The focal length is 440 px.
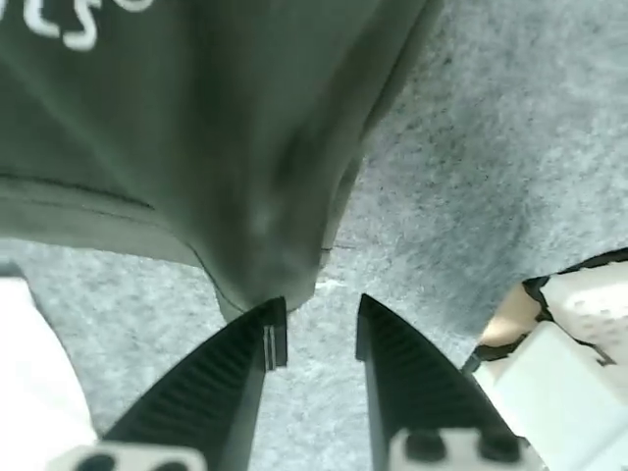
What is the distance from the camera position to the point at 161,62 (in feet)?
0.41

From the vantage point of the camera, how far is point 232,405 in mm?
90

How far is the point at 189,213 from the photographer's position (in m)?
0.15

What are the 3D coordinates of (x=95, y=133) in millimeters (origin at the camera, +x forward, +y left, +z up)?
(130, 63, 30)

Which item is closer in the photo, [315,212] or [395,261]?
[315,212]

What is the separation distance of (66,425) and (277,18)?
163 mm

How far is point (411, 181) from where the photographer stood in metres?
0.16

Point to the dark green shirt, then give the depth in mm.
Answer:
(196, 129), 136 mm

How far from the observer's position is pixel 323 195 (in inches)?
6.20

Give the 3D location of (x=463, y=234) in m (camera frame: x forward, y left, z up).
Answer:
(0.182, -0.062, 0.001)

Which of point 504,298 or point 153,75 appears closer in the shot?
point 153,75

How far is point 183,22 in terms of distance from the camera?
122 mm

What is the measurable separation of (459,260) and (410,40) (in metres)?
0.09

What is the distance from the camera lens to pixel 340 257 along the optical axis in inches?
6.83

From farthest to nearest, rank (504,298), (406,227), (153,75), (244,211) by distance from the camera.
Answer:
(504,298)
(406,227)
(244,211)
(153,75)

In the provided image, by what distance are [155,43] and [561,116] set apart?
142mm

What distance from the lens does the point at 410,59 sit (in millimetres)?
141

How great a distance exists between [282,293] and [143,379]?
0.07 m

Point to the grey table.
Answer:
(521, 158)
